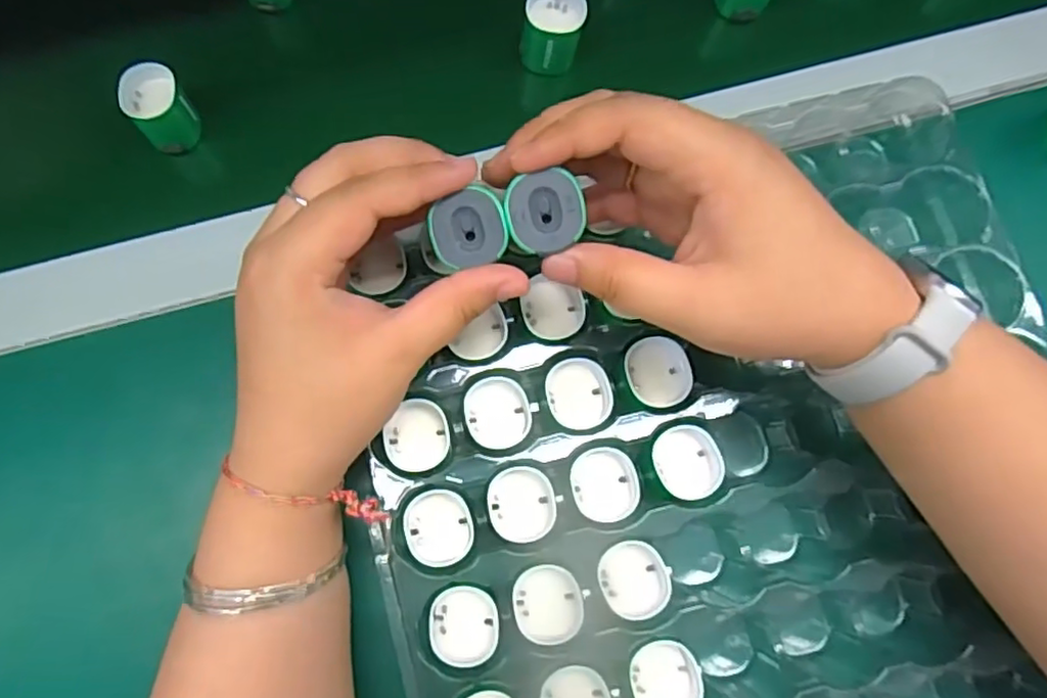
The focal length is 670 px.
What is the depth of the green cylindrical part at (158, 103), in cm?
34.4
